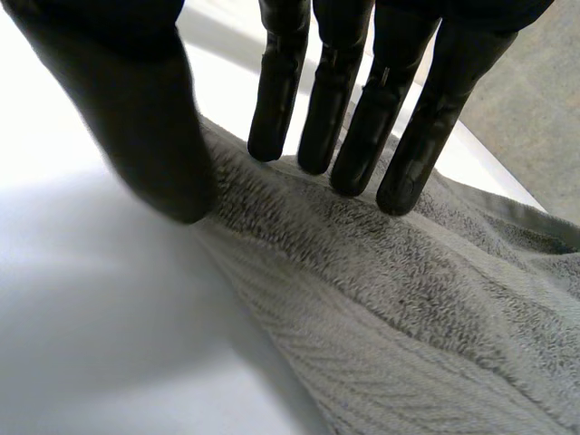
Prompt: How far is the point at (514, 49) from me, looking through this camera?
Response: around 67.4 centimetres

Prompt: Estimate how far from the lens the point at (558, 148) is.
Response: around 59.1 centimetres

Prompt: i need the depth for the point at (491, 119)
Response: around 69.0 centimetres

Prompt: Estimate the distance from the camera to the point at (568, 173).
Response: around 57.6 centimetres

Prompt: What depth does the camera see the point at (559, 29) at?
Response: around 61.6 centimetres

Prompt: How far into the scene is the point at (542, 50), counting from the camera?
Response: around 63.3 centimetres

